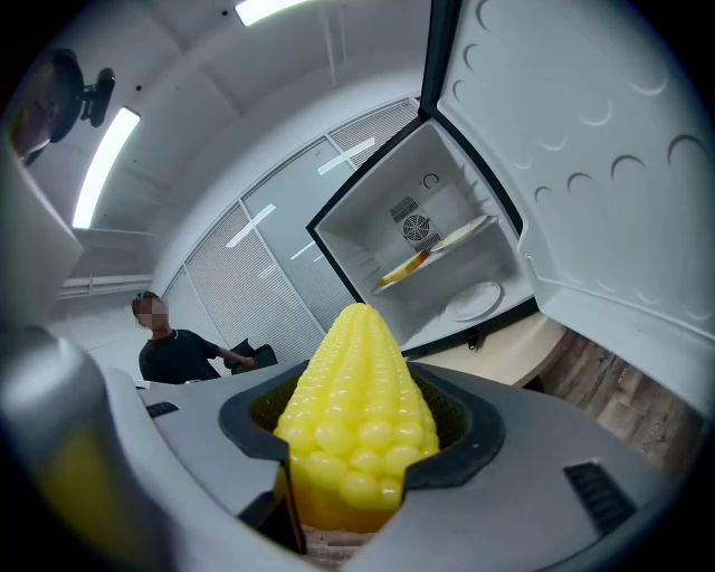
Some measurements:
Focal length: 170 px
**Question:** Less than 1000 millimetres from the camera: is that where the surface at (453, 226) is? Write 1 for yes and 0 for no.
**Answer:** 1

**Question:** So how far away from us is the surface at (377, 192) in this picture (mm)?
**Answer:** Its depth is about 423 millimetres.

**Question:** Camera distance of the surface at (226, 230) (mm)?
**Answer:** It's 1461 millimetres away.

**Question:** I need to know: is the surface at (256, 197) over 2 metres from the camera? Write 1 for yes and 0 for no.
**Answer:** 0

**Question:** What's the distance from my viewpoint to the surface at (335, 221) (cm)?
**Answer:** I'd say 43.7 centimetres.

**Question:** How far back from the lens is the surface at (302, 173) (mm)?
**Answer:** Somewhere near 1389 millimetres.

